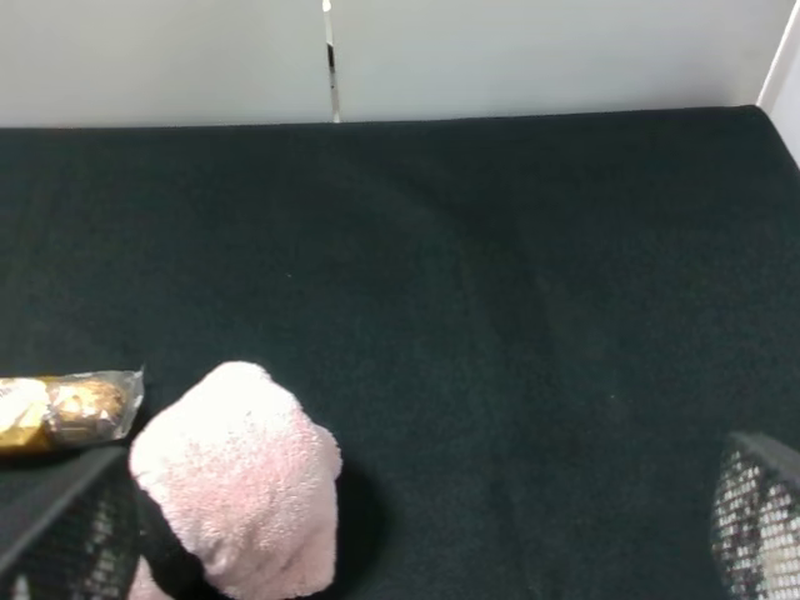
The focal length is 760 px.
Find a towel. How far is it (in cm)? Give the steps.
Position in the image: (238, 468)
Edges: (180, 543), (330, 434)
Size in pixels = sqrt((330 - 180)**2 + (543 - 434)**2) = 185 px
Physical size ~ 9.1 cm
Distance = focal length * physical size / size in pixels = 760 * 9.1 / 185 = 37.4 cm
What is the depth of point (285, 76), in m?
0.66
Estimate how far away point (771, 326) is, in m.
0.51
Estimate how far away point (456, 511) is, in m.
0.41
